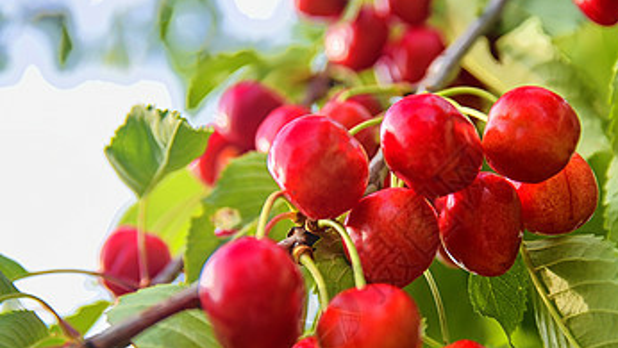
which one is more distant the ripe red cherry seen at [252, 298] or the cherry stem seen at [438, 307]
the cherry stem
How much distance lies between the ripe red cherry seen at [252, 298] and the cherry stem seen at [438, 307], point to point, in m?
about 0.081 m
